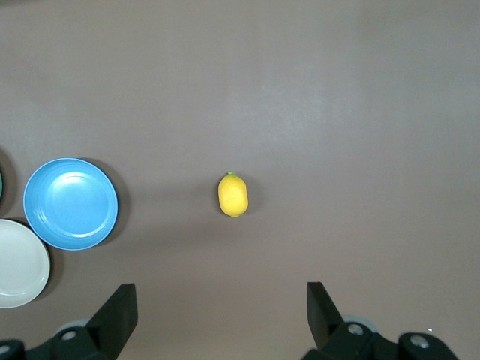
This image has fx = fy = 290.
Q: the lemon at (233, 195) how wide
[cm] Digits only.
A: 5.9
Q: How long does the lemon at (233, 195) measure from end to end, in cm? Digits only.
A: 9.5
